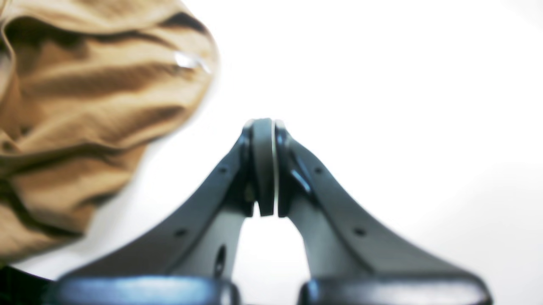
From the lens, the spot at pixel x=46, y=168 is about 172 millimetres away.
The distance from the spot at pixel x=46, y=168 to the spot at pixel x=464, y=258 is 341 millimetres.
The range from the camera to the spot at pixel x=267, y=106 is 234 millimetres.
The spot at pixel x=143, y=139 appears at a camera distance of 201 millimetres.
Looking through the camera, the spot at pixel x=464, y=258 is about 195 millimetres away.
Measured from the camera, the spot at pixel x=502, y=68 is 295 millimetres away.
The spot at pixel x=359, y=29 appears at a camera distance of 296 millimetres.
